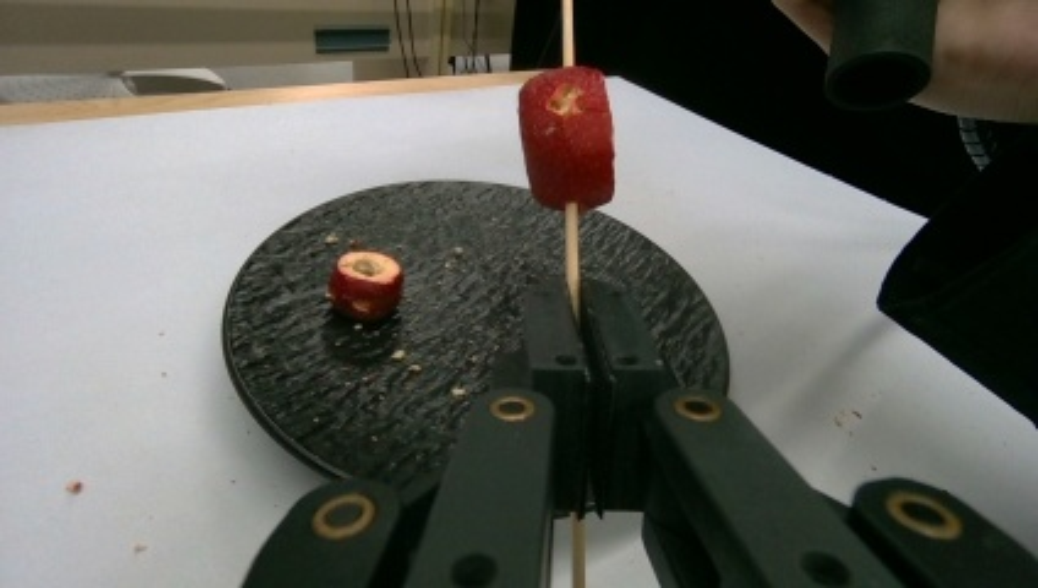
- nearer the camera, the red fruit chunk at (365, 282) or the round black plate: the round black plate
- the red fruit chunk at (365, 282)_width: 0.029 m
